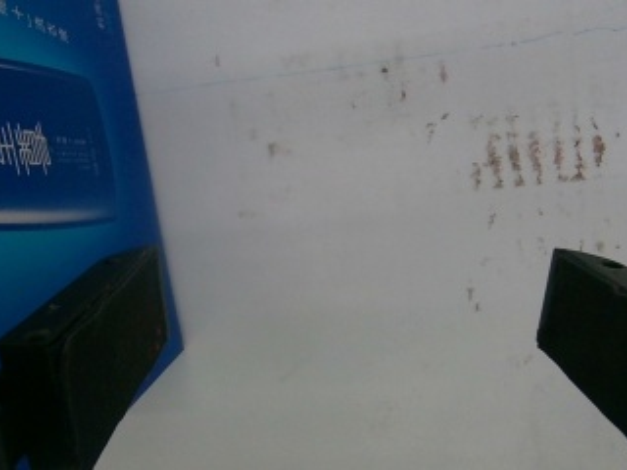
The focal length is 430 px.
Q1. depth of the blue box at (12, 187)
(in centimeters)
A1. I'd estimate 14.6 cm.

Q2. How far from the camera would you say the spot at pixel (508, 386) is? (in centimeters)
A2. 26.3 cm.

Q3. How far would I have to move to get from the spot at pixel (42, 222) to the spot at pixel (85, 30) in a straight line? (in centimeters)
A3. They're about 10.4 cm apart.

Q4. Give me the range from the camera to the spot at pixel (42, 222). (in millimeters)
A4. The spot at pixel (42, 222) sits about 158 mm away.

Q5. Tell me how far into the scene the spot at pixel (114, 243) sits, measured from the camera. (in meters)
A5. That's 0.207 m.

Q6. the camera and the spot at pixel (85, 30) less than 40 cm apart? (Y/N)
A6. Y

